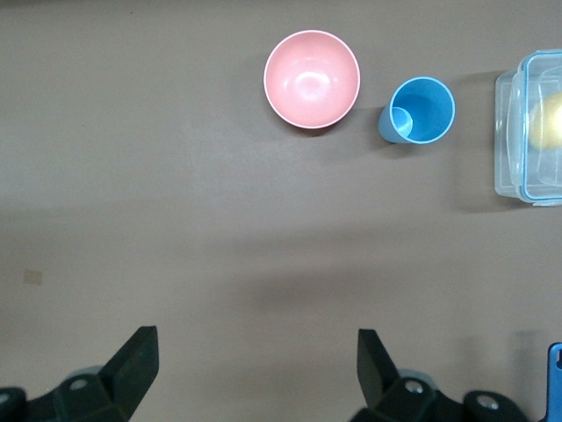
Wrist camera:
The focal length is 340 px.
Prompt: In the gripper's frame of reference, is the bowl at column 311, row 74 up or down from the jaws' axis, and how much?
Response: up: 225 mm

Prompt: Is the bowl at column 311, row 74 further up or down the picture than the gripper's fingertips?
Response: up

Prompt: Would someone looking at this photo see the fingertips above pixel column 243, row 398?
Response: yes

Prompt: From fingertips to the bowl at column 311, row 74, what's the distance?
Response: 438 mm

